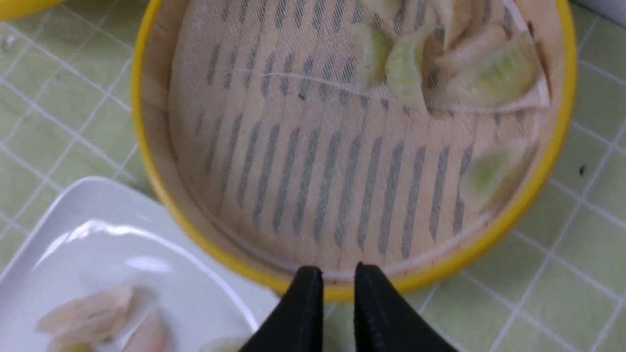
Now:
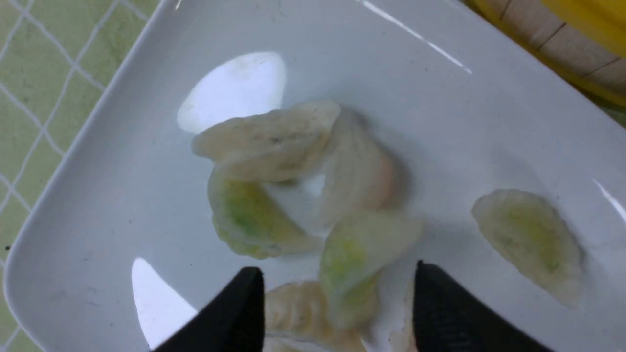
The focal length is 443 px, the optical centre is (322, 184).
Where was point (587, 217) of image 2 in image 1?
hidden
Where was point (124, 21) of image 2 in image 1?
[16, 233]
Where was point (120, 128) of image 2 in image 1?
[8, 304]
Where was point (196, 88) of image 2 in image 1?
[58, 274]
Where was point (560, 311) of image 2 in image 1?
out of view
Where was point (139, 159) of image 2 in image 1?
[20, 323]
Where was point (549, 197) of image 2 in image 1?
hidden
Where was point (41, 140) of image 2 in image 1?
out of view
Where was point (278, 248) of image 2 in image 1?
out of view
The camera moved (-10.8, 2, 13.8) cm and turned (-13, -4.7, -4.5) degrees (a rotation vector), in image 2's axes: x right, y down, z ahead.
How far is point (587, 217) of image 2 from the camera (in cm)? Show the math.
In image 1: hidden, so can't triangulate
Estimated depth ≈ 17.0 cm
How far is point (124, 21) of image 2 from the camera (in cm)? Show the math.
In image 1: (16, 233)
Lens distortion: small
With the camera's turn undone = (16, 233) rotated by (13, 4.7, 4.5) degrees = (66, 110)
Parallax in y = 110 - 21 = 89 px
Pixels from centre = 110 - 184 = -74 px
Depth = (focal length × move down - pixels from centre × move ahead) / parallax = (443 × 2 - (-74) × 13.8) / 89 = (886 - (-1021.2)) / 89 = 1907.2 / 89 = 21.4 cm
